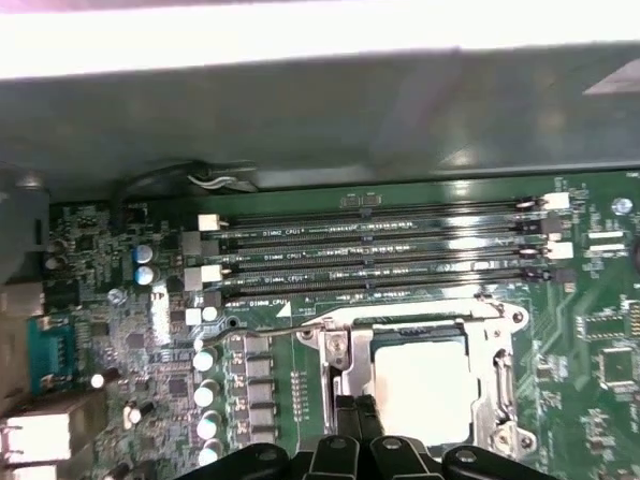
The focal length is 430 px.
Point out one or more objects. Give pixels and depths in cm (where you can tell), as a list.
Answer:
- thin wire locking lever [272, 330]
- cpu cover [346, 357]: 18.2 cm

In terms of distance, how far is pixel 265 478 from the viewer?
9.5cm

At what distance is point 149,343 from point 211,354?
0.097 ft

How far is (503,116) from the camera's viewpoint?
0.357ft

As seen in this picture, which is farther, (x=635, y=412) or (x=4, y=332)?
(x=635, y=412)

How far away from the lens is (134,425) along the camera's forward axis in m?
0.18

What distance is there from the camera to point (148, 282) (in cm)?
18.0

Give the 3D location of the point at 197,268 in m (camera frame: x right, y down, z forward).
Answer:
(-0.052, 0.012, 0.181)

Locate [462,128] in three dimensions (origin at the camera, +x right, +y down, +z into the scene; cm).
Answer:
(4.0, -3.1, 11.8)

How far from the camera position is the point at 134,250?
180 millimetres

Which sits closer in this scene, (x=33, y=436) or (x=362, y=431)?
(x=362, y=431)

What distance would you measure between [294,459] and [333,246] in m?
0.10

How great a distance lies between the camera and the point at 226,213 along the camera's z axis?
188 mm

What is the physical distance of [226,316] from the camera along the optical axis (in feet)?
0.61

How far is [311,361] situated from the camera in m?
0.19

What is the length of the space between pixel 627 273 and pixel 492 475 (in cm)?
14.3

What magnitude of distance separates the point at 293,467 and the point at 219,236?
105 mm

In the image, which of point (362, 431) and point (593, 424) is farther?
point (593, 424)
